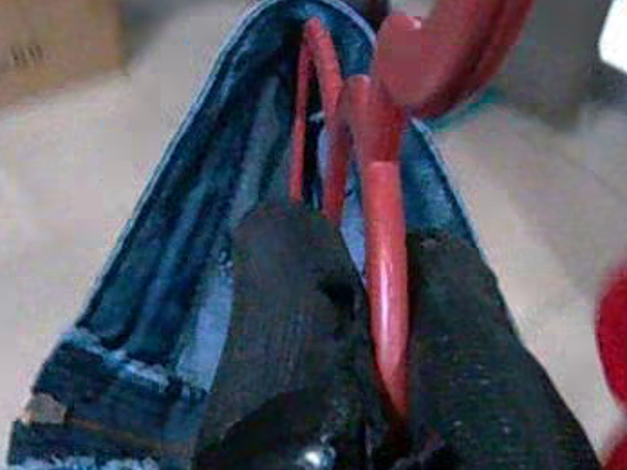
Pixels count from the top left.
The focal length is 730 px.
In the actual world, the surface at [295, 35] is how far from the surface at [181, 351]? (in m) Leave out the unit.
0.104
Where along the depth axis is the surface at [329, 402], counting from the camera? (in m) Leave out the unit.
0.062
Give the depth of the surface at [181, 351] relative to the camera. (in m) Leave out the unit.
0.232
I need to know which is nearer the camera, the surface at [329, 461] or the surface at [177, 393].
surface at [329, 461]
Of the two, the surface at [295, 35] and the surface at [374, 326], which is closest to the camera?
surface at [374, 326]
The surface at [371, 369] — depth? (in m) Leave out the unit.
0.067
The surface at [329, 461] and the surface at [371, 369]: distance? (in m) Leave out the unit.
0.010
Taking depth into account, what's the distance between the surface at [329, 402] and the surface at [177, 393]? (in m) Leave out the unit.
0.169
